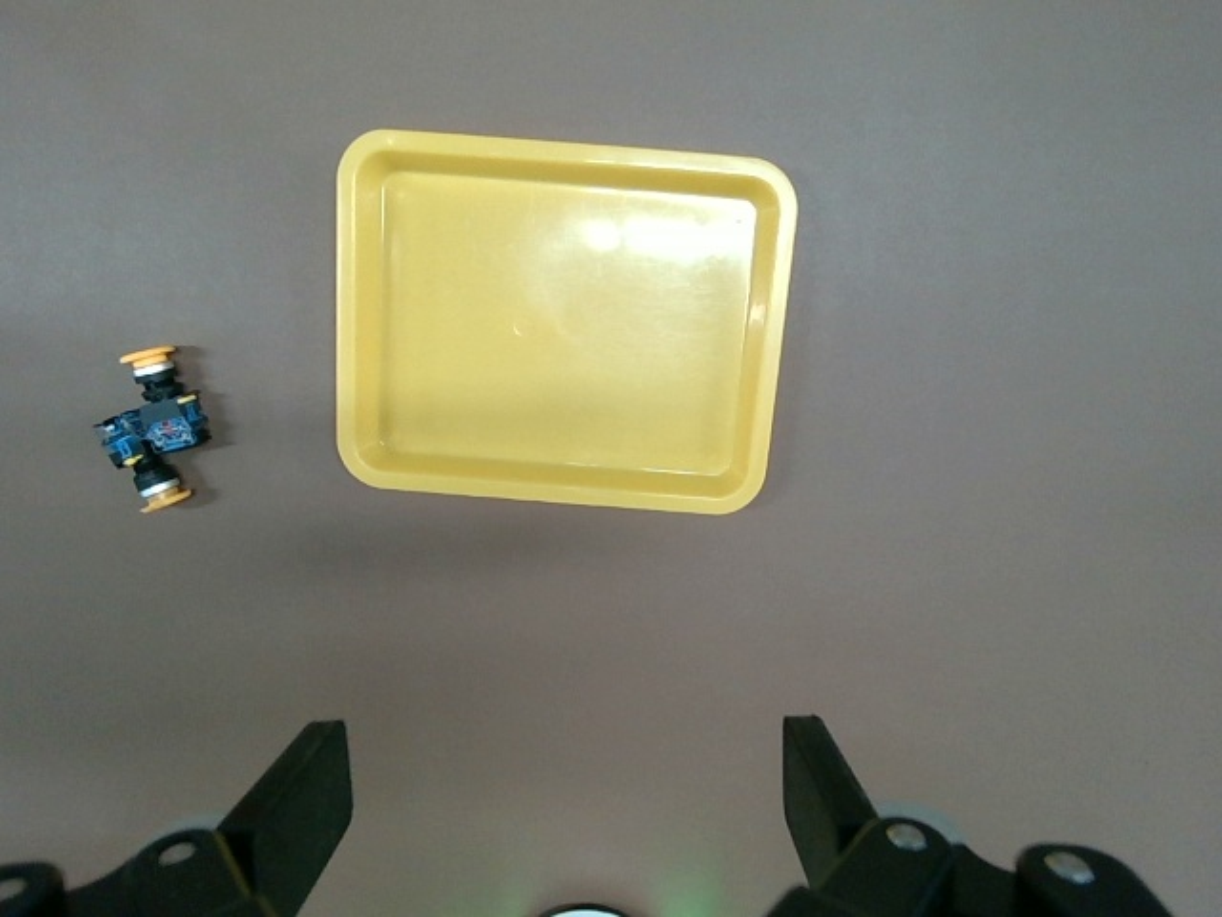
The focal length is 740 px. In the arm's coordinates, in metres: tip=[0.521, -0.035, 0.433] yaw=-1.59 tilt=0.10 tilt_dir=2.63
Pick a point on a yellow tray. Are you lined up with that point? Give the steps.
Yellow tray: pixel (562, 310)
Going straight down, the gripper lands at: (620, 427)
Gap right in the picture: about -0.044 m
Gap up in the picture: about 0.092 m
Picture right, in the arm's axes = (cos(yaw), sin(yaw)) = (cos(-1.59), sin(-1.59)) = (-0.019, -1.000)
Picture up, in the arm's axes = (-sin(yaw), cos(yaw)) = (1.000, -0.019)
Move = gap right * picture right + gap up * picture up = -0.044 * (-0.019, -1.000) + 0.092 * (1.000, -0.019) = (0.093, 0.042) m
Target = tip + move = (0.521, -0.035) + (0.093, 0.042) = (0.614, 0.007) m
Distance to move = sqrt(0.093^2 + 0.042^2) = 0.102 m
Lined up (within 0.02 m)? 0.102 >= 0.02, so no
